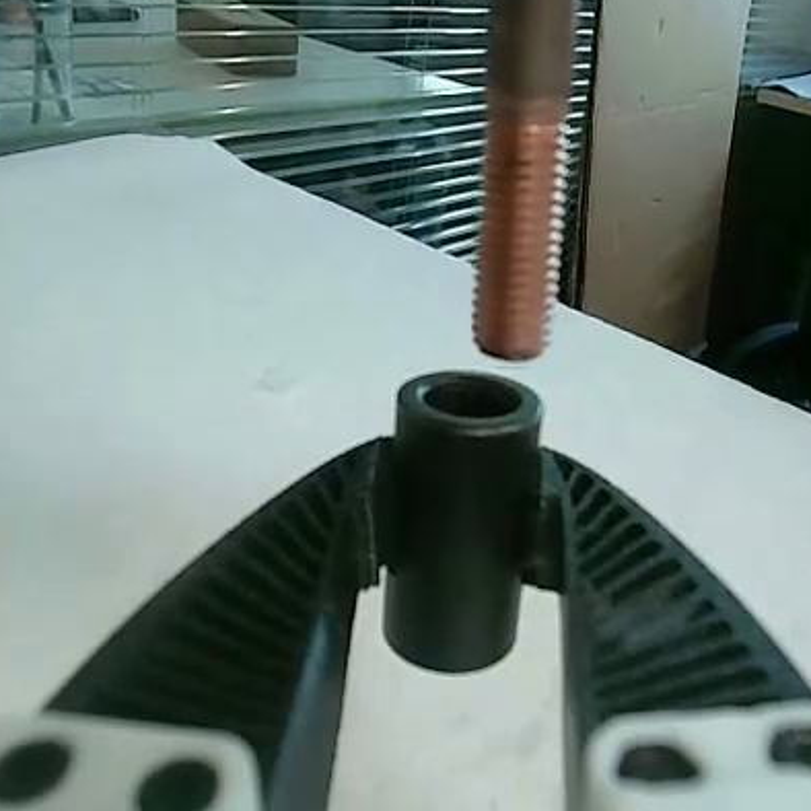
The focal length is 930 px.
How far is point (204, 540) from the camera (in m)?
0.323
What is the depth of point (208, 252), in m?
0.540
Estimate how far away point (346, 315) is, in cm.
49.3
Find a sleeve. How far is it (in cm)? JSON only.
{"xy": [466, 513], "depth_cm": 12.6}
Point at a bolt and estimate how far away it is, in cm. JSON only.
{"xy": [511, 132], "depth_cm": 10.8}
